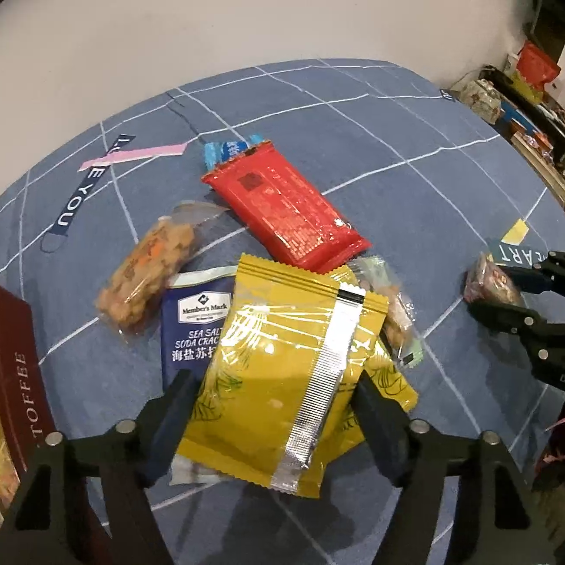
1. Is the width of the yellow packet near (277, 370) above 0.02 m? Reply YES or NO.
YES
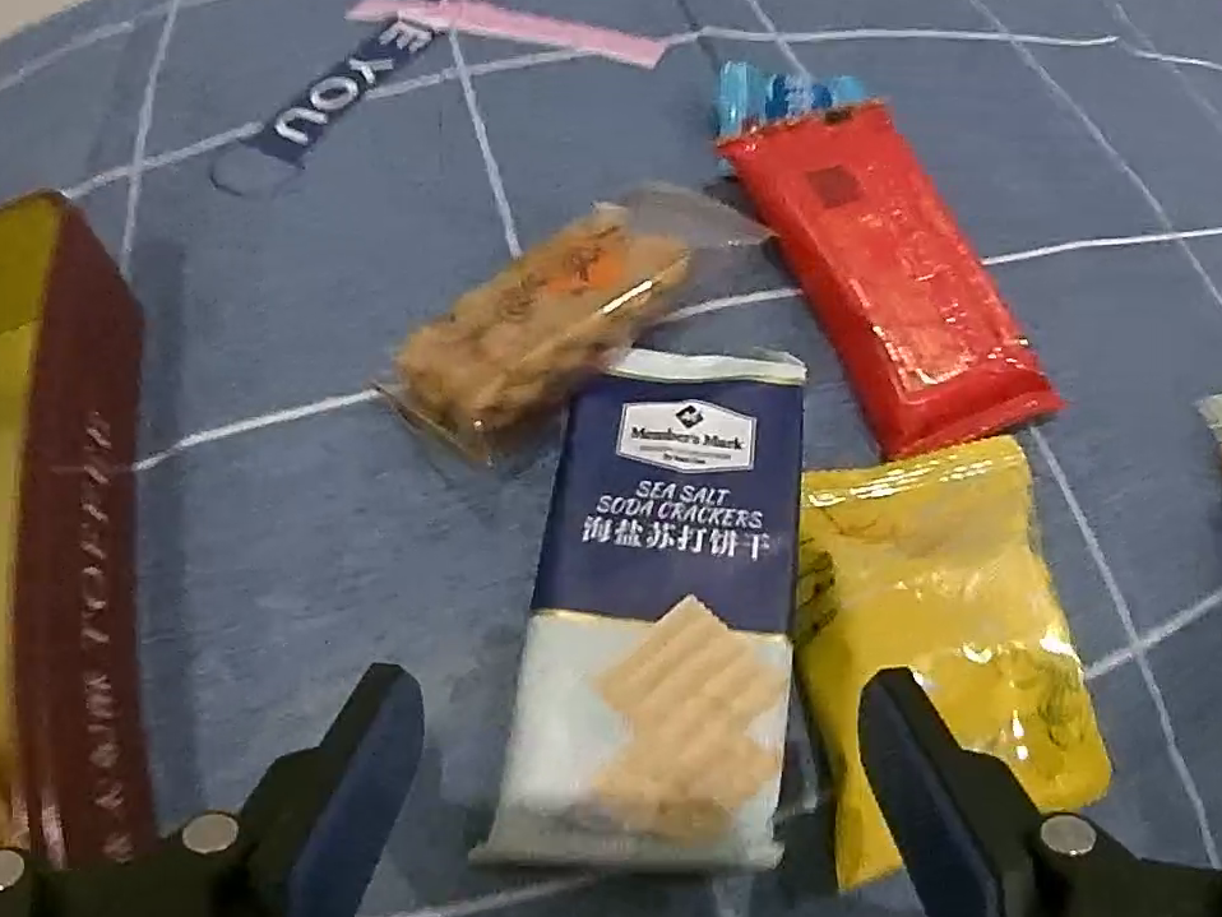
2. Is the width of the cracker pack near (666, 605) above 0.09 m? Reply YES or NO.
NO
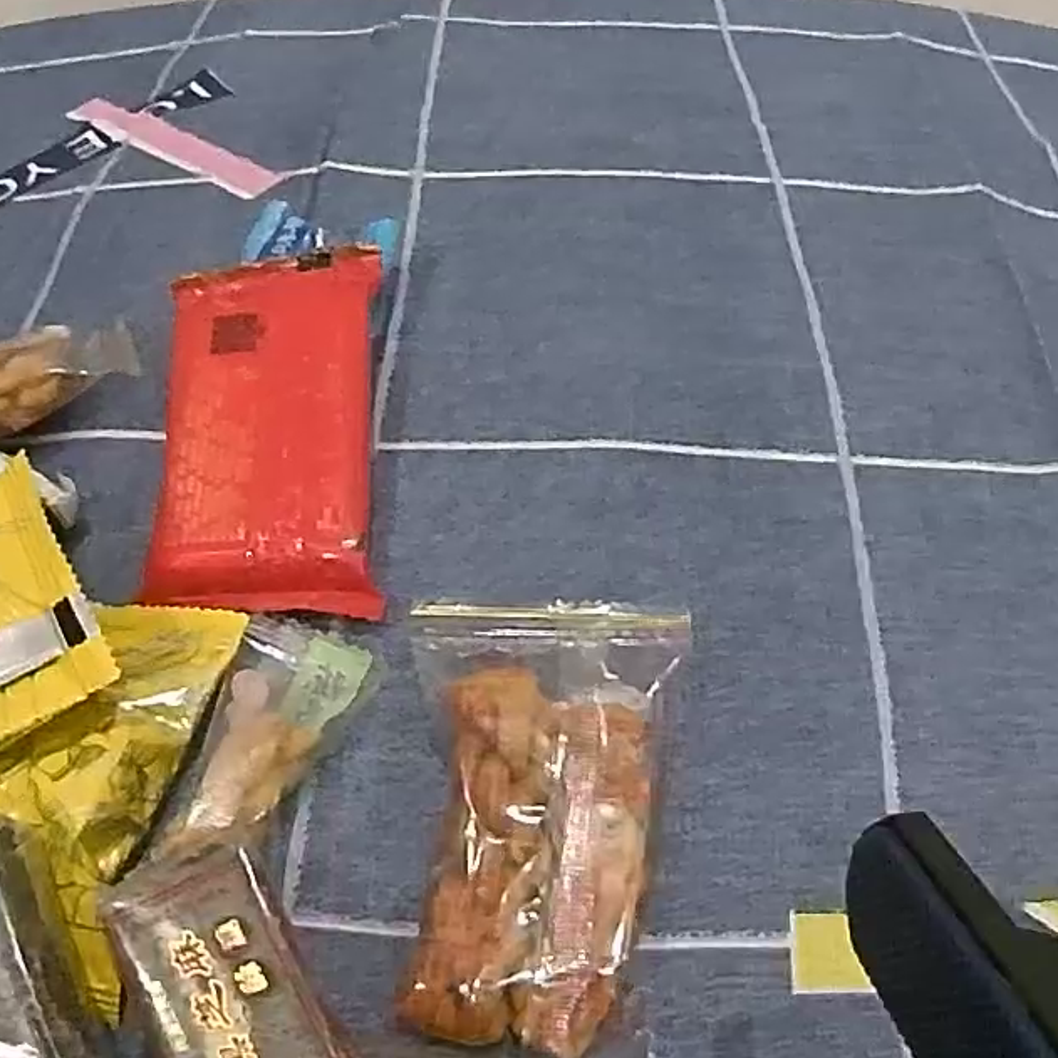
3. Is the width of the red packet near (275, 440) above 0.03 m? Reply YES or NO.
YES
